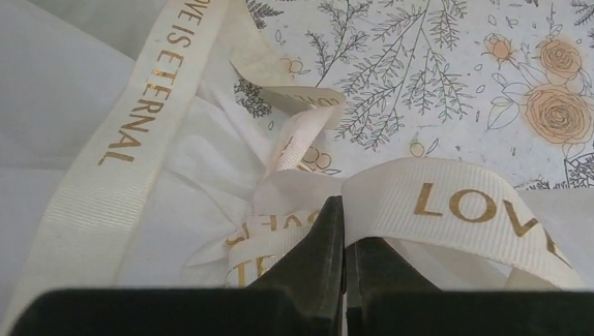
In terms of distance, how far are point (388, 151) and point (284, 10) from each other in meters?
0.116

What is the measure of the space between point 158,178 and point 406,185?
0.305ft

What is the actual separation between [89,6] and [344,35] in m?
0.139

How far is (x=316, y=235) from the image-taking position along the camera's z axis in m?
0.110

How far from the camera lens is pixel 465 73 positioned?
0.842ft

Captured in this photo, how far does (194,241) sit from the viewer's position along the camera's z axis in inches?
6.50

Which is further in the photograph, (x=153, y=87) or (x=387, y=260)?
(x=153, y=87)

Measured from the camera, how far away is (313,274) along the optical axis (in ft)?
0.281

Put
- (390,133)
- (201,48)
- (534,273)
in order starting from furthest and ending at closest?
1. (390,133)
2. (201,48)
3. (534,273)

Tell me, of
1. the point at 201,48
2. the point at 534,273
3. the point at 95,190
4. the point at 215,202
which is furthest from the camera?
the point at 201,48

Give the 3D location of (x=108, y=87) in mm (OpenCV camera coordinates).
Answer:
(-72, -32, 182)

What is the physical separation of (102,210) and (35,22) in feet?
0.294

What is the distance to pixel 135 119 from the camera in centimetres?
17.2

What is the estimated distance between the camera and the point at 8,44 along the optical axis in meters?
0.179

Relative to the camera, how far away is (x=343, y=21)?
27.7 cm

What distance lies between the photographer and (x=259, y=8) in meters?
0.285

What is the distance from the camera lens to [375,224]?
4.11 inches

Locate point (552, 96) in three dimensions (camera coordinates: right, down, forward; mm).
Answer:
(152, -43, 246)

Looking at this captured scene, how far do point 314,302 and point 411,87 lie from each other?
20.8cm

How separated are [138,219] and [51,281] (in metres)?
0.030

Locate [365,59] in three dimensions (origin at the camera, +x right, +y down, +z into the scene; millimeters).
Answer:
(42, -66, 265)

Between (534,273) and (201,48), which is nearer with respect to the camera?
(534,273)

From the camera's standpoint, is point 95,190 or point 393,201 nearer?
point 393,201
